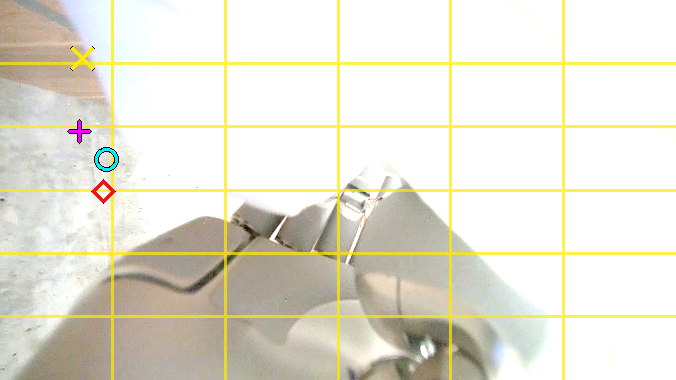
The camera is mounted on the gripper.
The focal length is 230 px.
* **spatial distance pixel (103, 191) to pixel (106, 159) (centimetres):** 6
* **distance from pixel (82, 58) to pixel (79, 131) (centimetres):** 23
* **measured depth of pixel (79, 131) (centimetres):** 42
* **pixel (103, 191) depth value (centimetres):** 46
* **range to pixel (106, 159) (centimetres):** 46
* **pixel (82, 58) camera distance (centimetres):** 27
